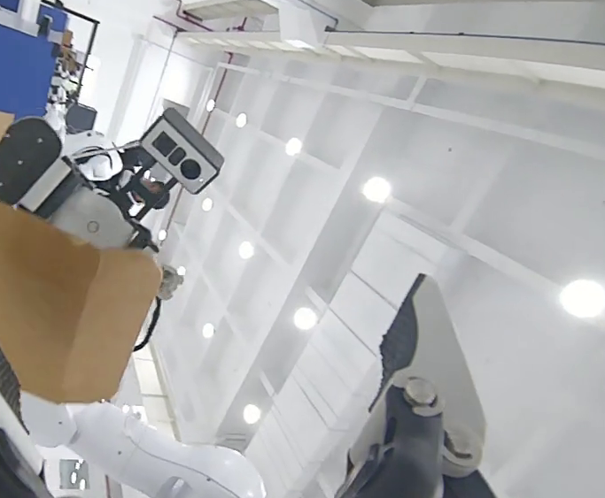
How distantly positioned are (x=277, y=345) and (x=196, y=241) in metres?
2.615

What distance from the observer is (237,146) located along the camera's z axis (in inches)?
300.92

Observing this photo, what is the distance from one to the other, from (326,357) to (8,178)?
19.661 ft

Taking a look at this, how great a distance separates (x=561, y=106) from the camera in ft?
17.542

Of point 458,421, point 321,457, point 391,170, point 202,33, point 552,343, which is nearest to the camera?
point 458,421

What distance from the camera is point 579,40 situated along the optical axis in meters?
4.776

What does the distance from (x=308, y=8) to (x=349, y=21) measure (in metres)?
0.682

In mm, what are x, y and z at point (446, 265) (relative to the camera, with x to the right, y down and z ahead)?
(1652, 201, 5513)

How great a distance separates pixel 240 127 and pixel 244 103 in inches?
19.60

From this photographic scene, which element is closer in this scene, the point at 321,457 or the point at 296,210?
the point at 321,457

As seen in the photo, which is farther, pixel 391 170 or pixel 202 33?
pixel 202 33

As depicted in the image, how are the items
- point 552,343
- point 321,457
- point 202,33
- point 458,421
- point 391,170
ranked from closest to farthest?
1. point 458,421
2. point 552,343
3. point 321,457
4. point 391,170
5. point 202,33

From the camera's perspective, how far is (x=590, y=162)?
5.149 m

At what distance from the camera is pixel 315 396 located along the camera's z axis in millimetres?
5930

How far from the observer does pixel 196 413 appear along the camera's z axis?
703.5cm

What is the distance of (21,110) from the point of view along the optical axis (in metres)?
0.910

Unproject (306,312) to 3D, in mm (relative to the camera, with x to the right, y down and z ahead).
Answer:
(48, 944, 6478)

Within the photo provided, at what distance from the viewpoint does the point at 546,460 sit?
15.139 feet

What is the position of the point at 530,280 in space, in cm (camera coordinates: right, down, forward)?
(236.6, 34.2, 512.8)

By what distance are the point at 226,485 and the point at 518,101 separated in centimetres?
600.0

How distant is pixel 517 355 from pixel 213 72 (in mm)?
6612

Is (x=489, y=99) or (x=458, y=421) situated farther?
(x=489, y=99)

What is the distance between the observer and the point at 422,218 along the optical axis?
5.985 meters
